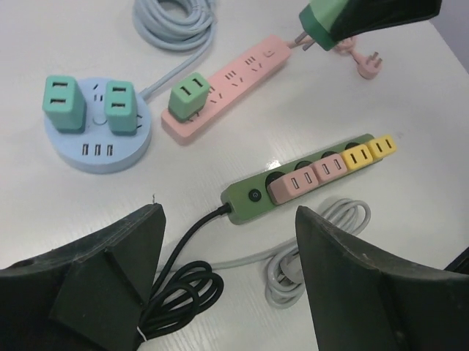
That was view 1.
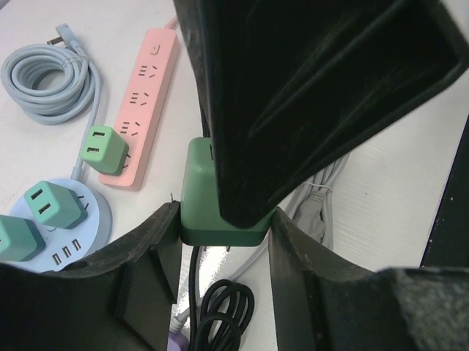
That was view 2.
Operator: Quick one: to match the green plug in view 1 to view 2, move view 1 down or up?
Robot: Down.
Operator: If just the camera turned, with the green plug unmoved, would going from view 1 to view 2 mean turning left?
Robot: No.
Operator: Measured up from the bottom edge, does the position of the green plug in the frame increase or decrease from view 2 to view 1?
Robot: Increase.
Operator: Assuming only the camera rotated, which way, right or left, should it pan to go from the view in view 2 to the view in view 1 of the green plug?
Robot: Left.
